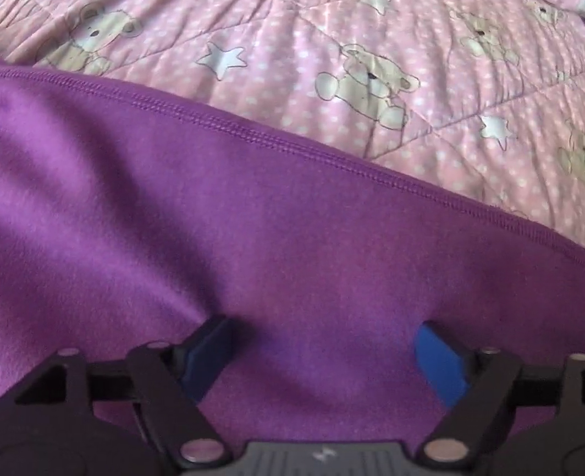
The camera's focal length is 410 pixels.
From this vantage point, how far off is the surface at (387, 94)?
Along the camera's viewing axis, the surface at (387, 94) is 0.218 m out.

From this vantage point, how far off is the surface at (373, 203)?
Along the camera's viewing axis, the surface at (373, 203) is 0.156 m out.

From this vantage point, how far off is the surface at (319, 59)?
Along the camera's viewing axis, the surface at (319, 59) is 0.219 m out.

